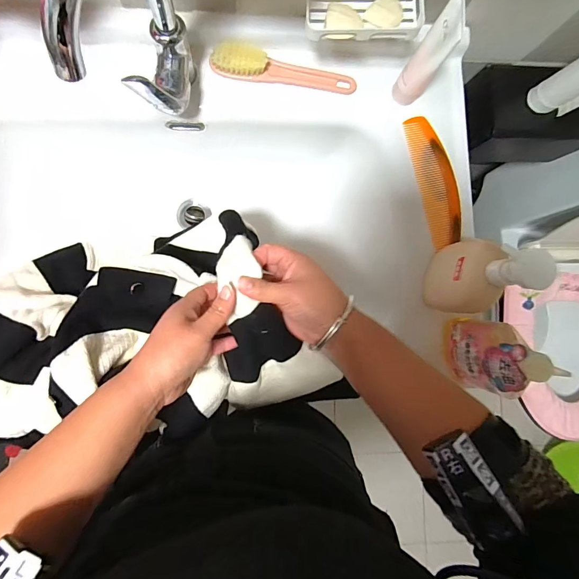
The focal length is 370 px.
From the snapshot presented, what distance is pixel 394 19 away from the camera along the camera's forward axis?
0.391 m

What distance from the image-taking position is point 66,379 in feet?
1.262

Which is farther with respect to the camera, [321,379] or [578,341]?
[578,341]

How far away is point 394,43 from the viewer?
0.499m

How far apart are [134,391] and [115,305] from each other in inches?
6.78

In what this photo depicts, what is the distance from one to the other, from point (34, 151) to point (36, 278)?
0.626ft

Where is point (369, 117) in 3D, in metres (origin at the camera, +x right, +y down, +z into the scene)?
(0.117, -0.256, 0.530)

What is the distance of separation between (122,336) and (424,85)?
0.488 m

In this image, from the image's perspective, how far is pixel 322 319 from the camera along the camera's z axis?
0.332 meters

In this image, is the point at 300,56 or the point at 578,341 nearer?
the point at 300,56

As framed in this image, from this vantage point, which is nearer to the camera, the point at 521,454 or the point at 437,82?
the point at 521,454

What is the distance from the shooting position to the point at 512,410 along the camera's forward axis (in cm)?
133.4

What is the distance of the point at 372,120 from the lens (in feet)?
1.740

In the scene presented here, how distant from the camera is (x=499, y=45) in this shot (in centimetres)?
53.7

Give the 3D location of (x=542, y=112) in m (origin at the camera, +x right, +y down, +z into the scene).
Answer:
(0.411, -0.292, 0.600)

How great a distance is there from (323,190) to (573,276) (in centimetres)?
79.4

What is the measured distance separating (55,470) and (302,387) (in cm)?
25.7

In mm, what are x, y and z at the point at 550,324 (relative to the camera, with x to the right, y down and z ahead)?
(767, 97, 1127)

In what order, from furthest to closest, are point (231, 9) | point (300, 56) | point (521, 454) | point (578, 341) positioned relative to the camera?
point (578, 341) > point (300, 56) > point (231, 9) > point (521, 454)

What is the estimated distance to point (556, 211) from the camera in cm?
83.0

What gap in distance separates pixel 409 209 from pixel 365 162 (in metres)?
0.104

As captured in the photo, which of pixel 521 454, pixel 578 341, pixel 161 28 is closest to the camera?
pixel 521 454

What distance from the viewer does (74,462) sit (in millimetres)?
265
